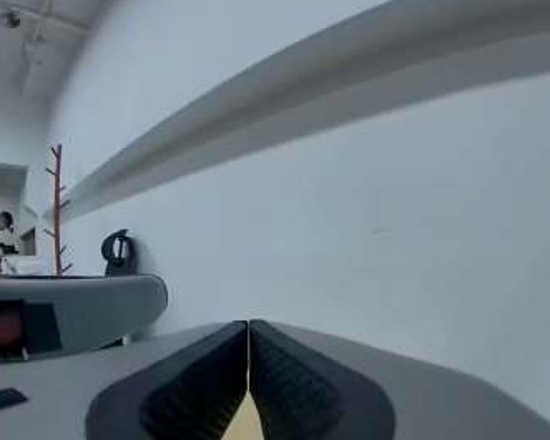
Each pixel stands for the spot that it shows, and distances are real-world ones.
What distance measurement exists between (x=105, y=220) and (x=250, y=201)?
1.194 meters

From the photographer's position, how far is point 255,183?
764mm

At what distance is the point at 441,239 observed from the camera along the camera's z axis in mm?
501

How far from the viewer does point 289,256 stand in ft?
2.303

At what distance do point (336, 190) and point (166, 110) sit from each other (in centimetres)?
61.8

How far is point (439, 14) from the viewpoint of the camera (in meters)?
0.400

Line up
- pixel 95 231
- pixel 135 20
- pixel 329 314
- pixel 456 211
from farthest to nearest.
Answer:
1. pixel 95 231
2. pixel 135 20
3. pixel 329 314
4. pixel 456 211

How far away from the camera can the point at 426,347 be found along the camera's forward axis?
511mm

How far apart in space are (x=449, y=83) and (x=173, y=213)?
101.4 cm

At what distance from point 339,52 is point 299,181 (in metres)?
0.353

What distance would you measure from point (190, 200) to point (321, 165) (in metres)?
0.537

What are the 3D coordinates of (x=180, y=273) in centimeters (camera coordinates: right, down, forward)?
(-37.9, 22.1, 96.6)

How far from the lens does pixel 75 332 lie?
7.8cm

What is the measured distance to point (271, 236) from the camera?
73.2 cm

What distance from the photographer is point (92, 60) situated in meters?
1.379

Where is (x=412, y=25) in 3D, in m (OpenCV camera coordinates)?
(0.329, -0.433, 0.445)

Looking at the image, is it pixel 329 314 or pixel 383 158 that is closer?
pixel 383 158

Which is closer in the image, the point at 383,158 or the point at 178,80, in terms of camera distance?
the point at 383,158

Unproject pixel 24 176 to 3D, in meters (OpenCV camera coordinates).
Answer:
(-3.686, -0.563, 2.619)

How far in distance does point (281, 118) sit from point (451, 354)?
29.43 inches

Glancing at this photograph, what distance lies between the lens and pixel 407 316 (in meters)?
0.536

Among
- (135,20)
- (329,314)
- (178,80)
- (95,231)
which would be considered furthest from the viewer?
(95,231)
